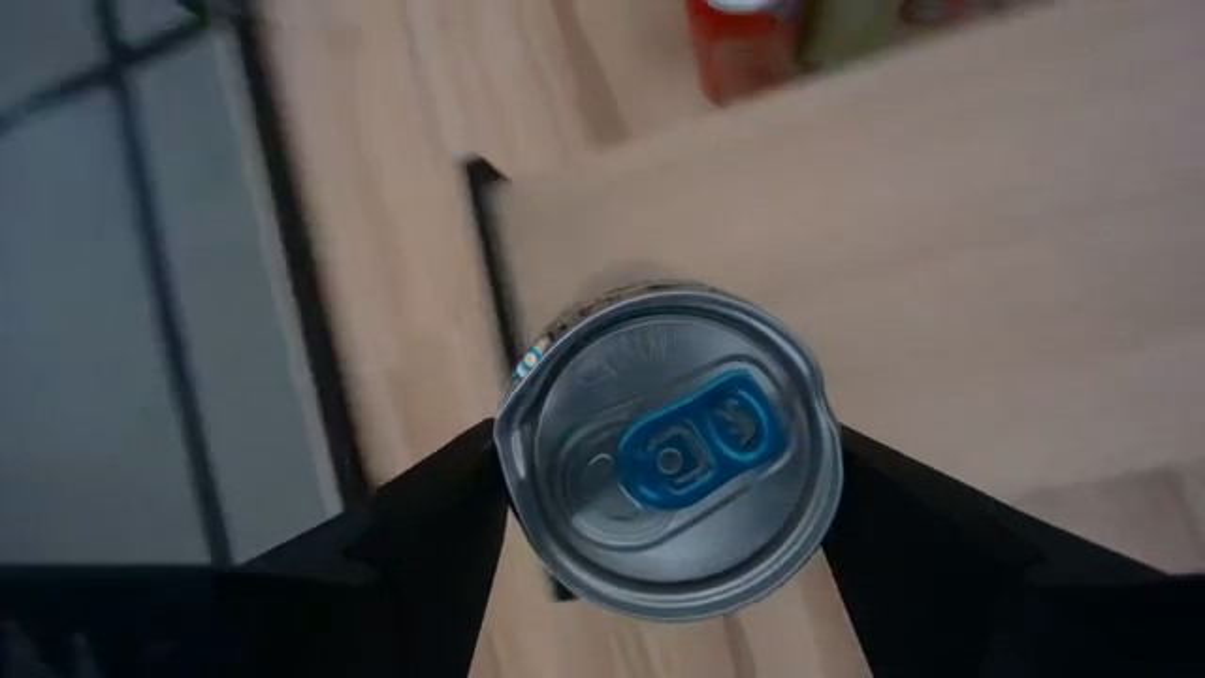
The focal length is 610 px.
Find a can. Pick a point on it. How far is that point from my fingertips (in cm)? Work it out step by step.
Where the fingertips would meet: at (663, 450), depth ≈ 11.0 cm
Can: at (742, 29), depth ≈ 31.3 cm
Ahead = object depth - fingertip depth = 31.3 - 11.0 = 20.3 cm
Right of the fingertips ≈ 6.0 cm
Down from the fingertips ≈ -18.1 cm
Straight-line distance = sqrt(ahead^2 + right^2 + down^2) = sqrt(20.3^2 + 6.0^2 + (-18.1)^2) = 27.9 cm
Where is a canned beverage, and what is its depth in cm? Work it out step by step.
Pixel: (667, 435)
Edges: (619, 290), (722, 612)
Size in pixels = sqrt((722 - 619)^2 + (612 - 290)^2) = 338 px
Actual size ≈ 4.8 cm
Distance = focal length * actual size / size in pixels = 610 * 4.8 / 338 = 8.7 cm
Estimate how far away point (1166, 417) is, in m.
0.233
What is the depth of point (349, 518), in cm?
6.8
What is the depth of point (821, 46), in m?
0.370
